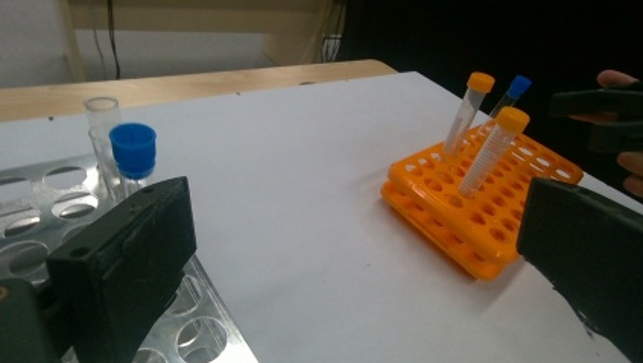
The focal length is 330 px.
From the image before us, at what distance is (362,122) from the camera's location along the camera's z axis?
45.3cm

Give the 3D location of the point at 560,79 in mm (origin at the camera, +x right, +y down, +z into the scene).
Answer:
(680, -291, 935)

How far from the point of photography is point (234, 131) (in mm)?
369

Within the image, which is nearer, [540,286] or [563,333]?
[563,333]

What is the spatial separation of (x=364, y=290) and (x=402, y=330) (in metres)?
0.038

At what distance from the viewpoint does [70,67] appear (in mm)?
1662

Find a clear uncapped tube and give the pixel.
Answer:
(104, 120)

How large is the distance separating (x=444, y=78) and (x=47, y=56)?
195.0cm

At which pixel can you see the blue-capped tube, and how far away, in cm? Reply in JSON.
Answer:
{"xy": [133, 158], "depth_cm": 12.7}

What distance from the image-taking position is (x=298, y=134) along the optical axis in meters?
0.394

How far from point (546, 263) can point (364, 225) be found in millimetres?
222

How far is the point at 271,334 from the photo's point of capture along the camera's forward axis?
21.0cm

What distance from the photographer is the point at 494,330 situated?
253 mm

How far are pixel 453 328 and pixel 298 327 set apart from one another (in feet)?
0.387

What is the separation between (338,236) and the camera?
0.289 metres

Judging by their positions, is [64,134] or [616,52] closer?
[64,134]

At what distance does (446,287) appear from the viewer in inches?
10.77

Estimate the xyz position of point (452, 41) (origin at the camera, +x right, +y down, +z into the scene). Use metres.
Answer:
(0.481, -0.516, 1.212)

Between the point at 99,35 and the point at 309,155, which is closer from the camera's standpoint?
the point at 309,155
